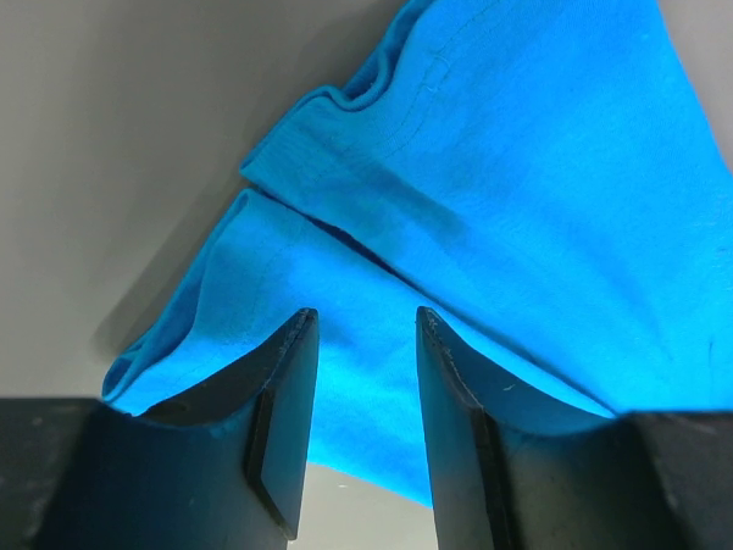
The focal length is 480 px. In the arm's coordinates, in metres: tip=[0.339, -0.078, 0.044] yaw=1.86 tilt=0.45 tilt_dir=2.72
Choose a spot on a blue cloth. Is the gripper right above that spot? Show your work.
Blue cloth: at (517, 153)
Where the gripper would land: (349, 286)
Offset right in the picture ≈ 0.059 m
Offset up in the picture ≈ 0.042 m
Picture right, in the arm's axes = (cos(yaw), sin(yaw)) = (cos(1.86), sin(1.86)) = (-0.285, 0.958)
Picture up, in the arm's axes = (-sin(yaw), cos(yaw)) = (-0.958, -0.285)
Move = offset right × picture right + offset up × picture up = 0.059 × (-0.285, 0.958) + 0.042 × (-0.958, -0.285) = (-0.057, 0.045) m
Goal = tip + move = (0.339, -0.078) + (-0.057, 0.045) = (0.282, -0.033) m
Distance to move = √((-0.057)² + 0.045²) = 0.073 m
Lined up (within 0.02 m)? 0.073 ≥ 0.02, so no
